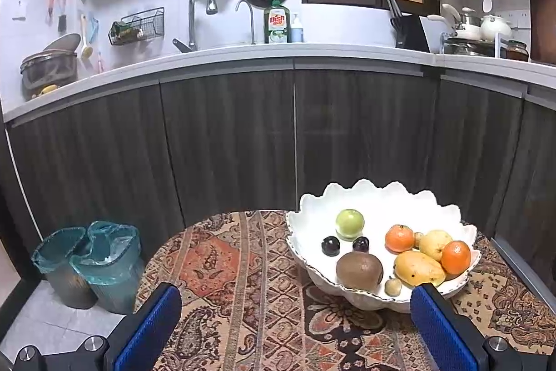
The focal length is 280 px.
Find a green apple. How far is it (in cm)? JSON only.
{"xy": [349, 223], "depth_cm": 43.4}
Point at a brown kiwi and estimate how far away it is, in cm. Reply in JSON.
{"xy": [359, 269], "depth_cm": 32.7}
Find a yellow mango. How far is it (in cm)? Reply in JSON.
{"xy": [418, 269], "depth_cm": 33.5}
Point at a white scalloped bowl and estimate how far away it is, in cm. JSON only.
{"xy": [394, 198], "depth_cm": 48.7}
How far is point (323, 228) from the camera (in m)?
0.455
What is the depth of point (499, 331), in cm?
26.1
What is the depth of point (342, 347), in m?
0.283
